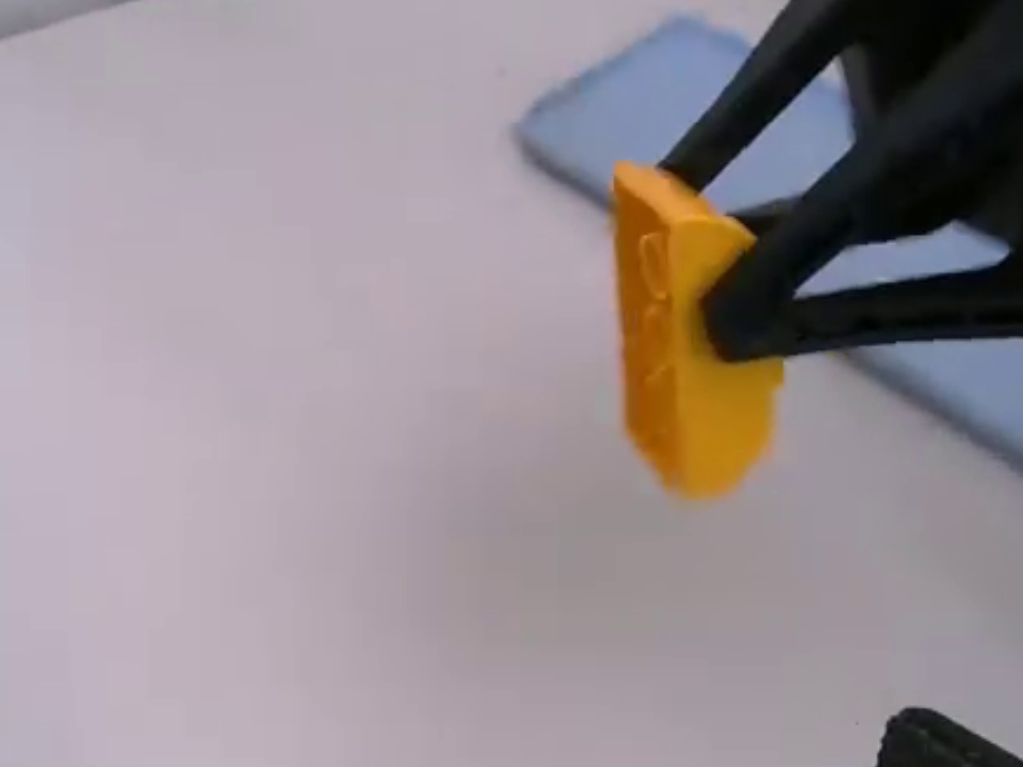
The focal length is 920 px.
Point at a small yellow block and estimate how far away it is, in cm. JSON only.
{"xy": [697, 405], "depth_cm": 16.5}
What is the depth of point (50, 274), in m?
0.353
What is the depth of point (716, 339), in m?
0.160
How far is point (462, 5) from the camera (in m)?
0.611
